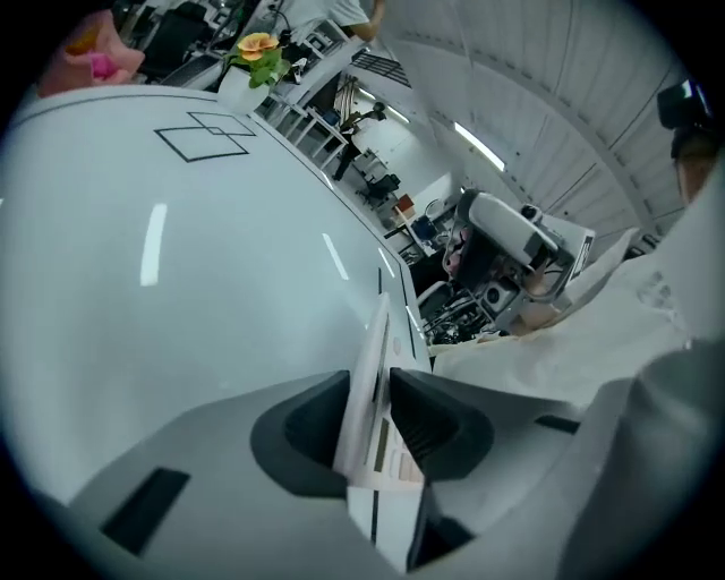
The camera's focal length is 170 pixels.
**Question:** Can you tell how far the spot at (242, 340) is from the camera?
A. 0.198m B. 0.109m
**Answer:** B

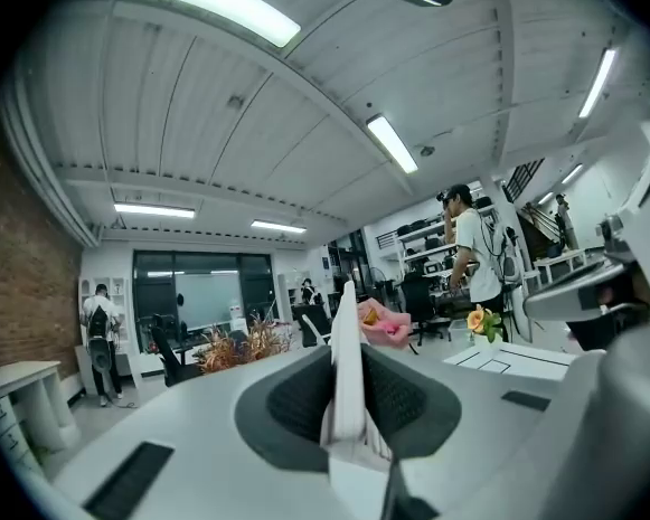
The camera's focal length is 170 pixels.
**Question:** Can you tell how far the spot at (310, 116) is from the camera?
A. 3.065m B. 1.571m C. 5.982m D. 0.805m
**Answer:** B

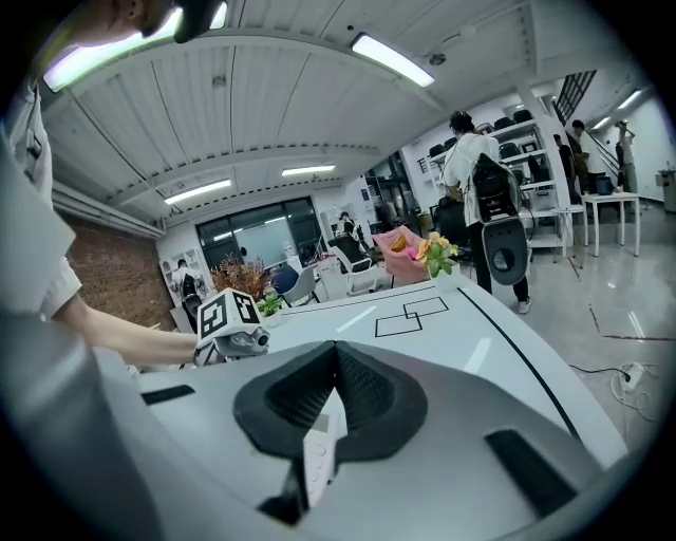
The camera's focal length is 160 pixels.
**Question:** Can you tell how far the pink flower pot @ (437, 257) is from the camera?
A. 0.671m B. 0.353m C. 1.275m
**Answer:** B

